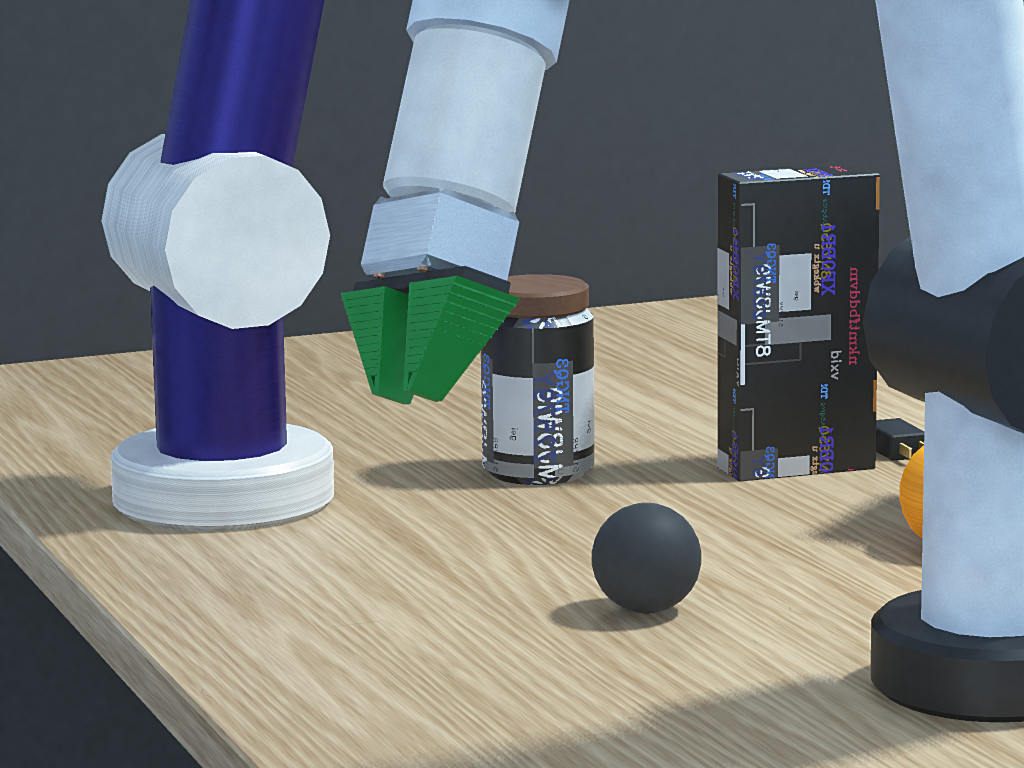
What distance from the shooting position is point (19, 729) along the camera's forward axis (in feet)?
7.357

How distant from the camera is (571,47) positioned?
7.539 feet

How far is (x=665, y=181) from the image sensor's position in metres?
2.350

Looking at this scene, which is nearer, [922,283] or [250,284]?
[922,283]

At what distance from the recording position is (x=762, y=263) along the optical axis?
1.816 metres

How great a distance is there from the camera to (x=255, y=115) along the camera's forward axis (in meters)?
1.732

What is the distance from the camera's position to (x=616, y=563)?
1.564 metres

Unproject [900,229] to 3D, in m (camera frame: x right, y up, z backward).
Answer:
(0.307, 0.122, -2.438)

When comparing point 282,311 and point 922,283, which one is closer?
point 922,283

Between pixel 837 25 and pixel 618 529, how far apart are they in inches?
35.62

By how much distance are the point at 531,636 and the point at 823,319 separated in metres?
0.371

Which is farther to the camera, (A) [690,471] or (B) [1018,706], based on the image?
(A) [690,471]

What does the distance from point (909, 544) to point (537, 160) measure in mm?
682

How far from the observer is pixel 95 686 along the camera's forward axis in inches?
88.90

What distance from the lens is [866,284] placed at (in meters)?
1.839

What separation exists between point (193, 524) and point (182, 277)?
143 mm

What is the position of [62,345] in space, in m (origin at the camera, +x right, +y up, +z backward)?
(-0.320, 0.027, -2.195)
